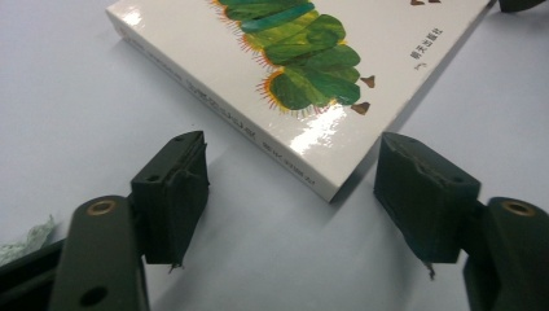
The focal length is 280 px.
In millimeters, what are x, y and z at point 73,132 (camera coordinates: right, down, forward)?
(-83, -9, 115)

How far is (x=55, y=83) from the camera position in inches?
4.97

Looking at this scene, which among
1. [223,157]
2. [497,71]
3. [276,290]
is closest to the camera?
[276,290]

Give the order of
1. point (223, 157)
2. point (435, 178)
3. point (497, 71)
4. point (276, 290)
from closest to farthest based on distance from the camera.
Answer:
point (435, 178) → point (276, 290) → point (223, 157) → point (497, 71)

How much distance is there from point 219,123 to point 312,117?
4.0 cm

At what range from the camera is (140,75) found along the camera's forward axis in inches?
5.09

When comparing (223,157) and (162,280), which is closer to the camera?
(162,280)

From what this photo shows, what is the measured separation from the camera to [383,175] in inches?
3.51

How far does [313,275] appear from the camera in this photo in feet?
0.307

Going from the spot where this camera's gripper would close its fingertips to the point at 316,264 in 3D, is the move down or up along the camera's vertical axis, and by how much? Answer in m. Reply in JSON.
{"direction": "down", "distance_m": 0.035}

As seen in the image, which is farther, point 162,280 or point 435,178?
point 162,280

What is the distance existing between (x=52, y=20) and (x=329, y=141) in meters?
0.156

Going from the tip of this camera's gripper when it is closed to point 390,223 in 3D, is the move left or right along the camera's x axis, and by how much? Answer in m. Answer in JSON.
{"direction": "right", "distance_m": 0.032}

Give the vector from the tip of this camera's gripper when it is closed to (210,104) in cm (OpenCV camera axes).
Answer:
(-3.7, -2.3, 0.6)

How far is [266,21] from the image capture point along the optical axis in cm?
12.5

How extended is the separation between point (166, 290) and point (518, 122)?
0.158 meters

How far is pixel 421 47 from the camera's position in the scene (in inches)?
4.81

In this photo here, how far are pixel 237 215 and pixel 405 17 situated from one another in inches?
4.66

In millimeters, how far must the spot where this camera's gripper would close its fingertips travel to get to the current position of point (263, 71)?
38

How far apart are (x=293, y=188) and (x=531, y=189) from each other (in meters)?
0.094

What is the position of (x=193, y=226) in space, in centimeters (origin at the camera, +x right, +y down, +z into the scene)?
(-2.4, 2.1, 8.2)

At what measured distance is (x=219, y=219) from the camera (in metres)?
0.101

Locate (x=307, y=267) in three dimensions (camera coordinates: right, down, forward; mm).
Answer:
(11, 38, 95)

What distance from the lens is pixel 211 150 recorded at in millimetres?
113

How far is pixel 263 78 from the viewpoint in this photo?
111 mm

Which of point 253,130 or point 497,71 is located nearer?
point 253,130

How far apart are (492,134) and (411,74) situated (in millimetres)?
45
